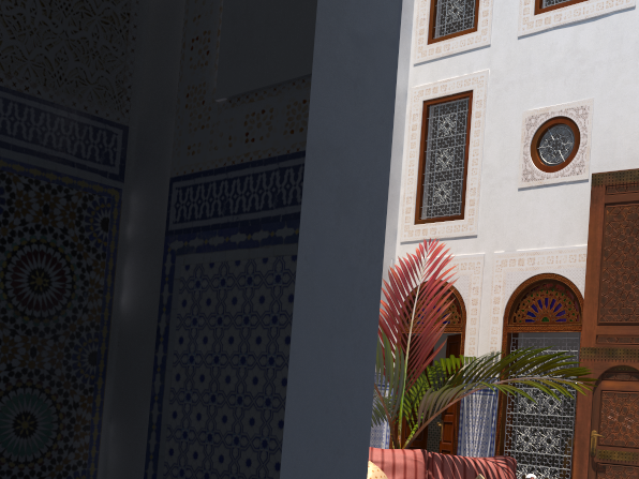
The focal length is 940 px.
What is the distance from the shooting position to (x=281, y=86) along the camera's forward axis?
1.39 meters

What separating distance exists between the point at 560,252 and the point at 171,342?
519cm

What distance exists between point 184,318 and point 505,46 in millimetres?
5960

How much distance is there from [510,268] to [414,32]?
2.21 meters

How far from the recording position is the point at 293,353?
1.07 m

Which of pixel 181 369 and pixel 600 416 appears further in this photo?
pixel 600 416

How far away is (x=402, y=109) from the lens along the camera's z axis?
297 inches

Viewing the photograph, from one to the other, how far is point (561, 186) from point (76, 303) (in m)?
5.30

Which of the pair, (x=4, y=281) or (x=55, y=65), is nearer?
(x=4, y=281)

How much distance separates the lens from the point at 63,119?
158 cm

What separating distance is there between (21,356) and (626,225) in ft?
16.6

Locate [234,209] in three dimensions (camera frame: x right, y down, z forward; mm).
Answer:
(-127, -43, 1421)

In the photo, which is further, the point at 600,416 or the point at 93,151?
the point at 600,416

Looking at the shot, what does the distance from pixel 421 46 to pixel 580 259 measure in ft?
7.62

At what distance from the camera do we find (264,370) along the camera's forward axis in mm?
1309

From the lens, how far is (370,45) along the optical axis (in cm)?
120

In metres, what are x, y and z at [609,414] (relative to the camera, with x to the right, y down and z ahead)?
(1.81, 1.09, 5.74)

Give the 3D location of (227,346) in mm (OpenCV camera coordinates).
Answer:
(-135, 158, 1374)

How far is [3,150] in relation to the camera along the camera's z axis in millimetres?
1497

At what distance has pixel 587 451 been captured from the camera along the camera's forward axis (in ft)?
18.9

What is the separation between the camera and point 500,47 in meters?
7.04

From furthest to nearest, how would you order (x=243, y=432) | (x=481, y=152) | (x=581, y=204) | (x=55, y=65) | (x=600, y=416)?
1. (x=481, y=152)
2. (x=581, y=204)
3. (x=600, y=416)
4. (x=55, y=65)
5. (x=243, y=432)

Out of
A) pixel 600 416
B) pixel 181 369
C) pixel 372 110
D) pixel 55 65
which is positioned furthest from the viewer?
pixel 600 416
